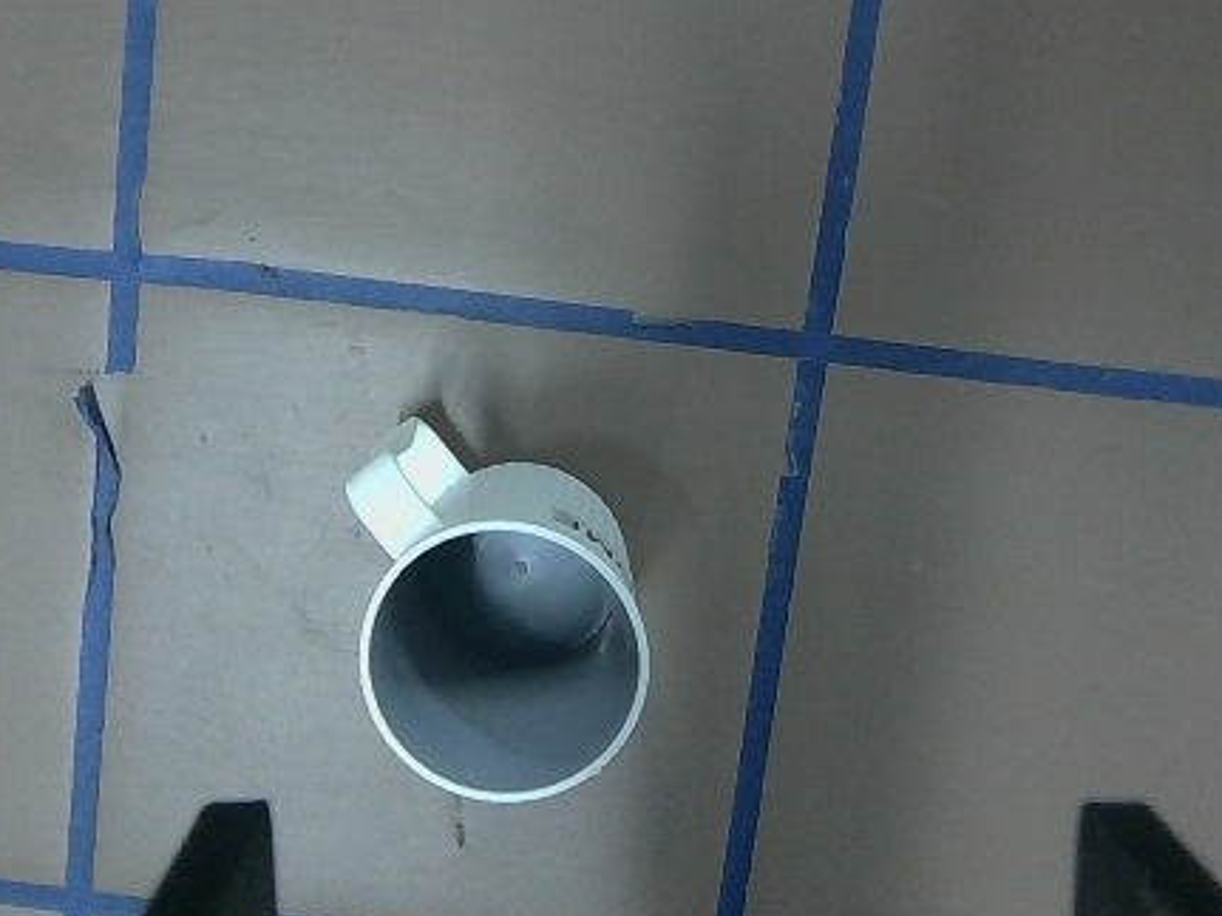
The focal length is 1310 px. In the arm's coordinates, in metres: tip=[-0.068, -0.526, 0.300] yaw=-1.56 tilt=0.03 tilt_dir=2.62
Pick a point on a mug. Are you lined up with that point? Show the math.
Mug: at (503, 633)
Going straight down, the gripper lands at: (610, 413)
Gap right in the image: about -0.040 m
Gap up in the image: about -0.082 m
Image right, in the arm's axes = (cos(yaw), sin(yaw)) = (cos(-1.56), sin(-1.56)) = (0.011, -1.000)
Image up, in the arm's axes = (-sin(yaw), cos(yaw)) = (1.000, 0.011)
Move = gap right * image right + gap up * image up = -0.040 * (0.011, -1.000) + (-0.082) * (1.000, 0.011) = (-0.082, 0.039) m
Goal = tip + move = (-0.068, -0.526) + (-0.082, 0.039) = (-0.150, -0.487) m
Distance to move = sqrt((-0.082)^2 + 0.039^2) = 0.091 m
Lined up (within 0.02 m)? 0.091 >= 0.02, so no
